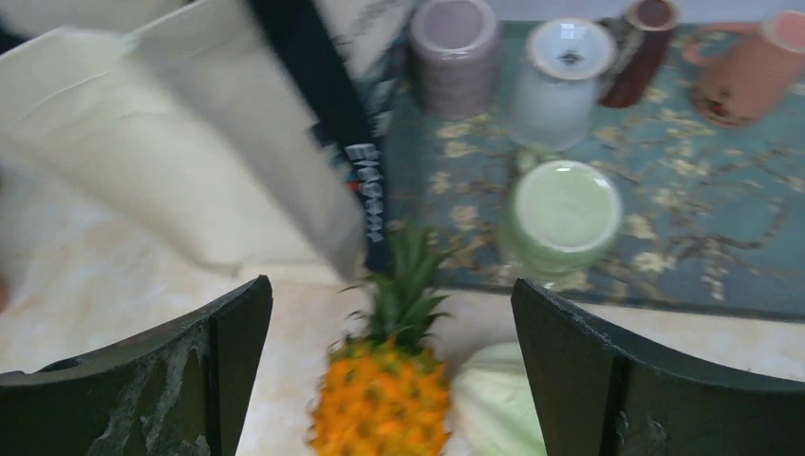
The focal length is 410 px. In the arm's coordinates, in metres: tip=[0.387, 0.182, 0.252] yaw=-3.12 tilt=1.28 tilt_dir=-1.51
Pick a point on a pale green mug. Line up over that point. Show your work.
Pale green mug: pixel (561, 214)
Going straight down, the gripper lands at: (421, 347)
Gap right in the image ≈ 0.104 m
Gap up in the image ≈ 0.089 m
Image right, in the arm's axes = (cos(yaw), sin(yaw)) = (cos(-3.12), sin(-3.12)) = (-1.000, -0.022)
Image up, in the arm's axes = (-sin(yaw), cos(yaw)) = (0.022, -1.000)
Move = gap right × image right + gap up × image up = 0.104 × (-1.000, -0.022) + 0.089 × (0.022, -1.000) = (-0.102, -0.091) m
New position = tip + move = (0.387, 0.182) + (-0.102, -0.091) = (0.285, 0.091) m
Length of the move = √((-0.102)² + (-0.091)²) = 0.137 m
Lined up already (within 0.02 m)? 0.137 ≥ 0.02, so no
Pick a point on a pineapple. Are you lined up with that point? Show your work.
Pineapple: pixel (385, 394)
Going straight down, the gripper lands at: (421, 347)
Gap right in the image ≈ -0.022 m
Gap up in the image ≈ -0.033 m
Image right, in the arm's axes = (cos(yaw), sin(yaw)) = (cos(-3.12), sin(-3.12)) = (-1.000, -0.022)
Image up, in the arm's axes = (-sin(yaw), cos(yaw)) = (0.022, -1.000)
Move = gap right × image right + gap up × image up = -0.022 × (-1.000, -0.022) + (-0.033) × (0.022, -1.000) = (0.021, 0.033) m
New position = tip + move = (0.387, 0.182) + (0.021, 0.033) = (0.408, 0.215) m
Length of the move = √(0.021² + 0.033²) = 0.039 m
Lined up (within 0.02 m)? 0.039 ≥ 0.02, so no
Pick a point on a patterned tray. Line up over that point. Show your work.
Patterned tray: pixel (702, 237)
Going straight down, the gripper lands at: (421, 347)
Gap right in the image ≈ 0.251 m
Gap up in the image ≈ 0.101 m
Image right, in the arm's axes = (cos(yaw), sin(yaw)) = (cos(-3.12), sin(-3.12)) = (-1.000, -0.022)
Image up, in the arm's axes = (-sin(yaw), cos(yaw)) = (0.022, -1.000)
Move = gap right × image right + gap up × image up = 0.251 × (-1.000, -0.022) + 0.101 × (0.022, -1.000) = (-0.249, -0.107) m
New position = tip + move = (0.387, 0.182) + (-0.249, -0.107) = (0.138, 0.075) m
Length of the move = √((-0.249)² + (-0.107)²) = 0.271 m
Lined up already (within 0.02 m)? 0.271 ≥ 0.02, so no
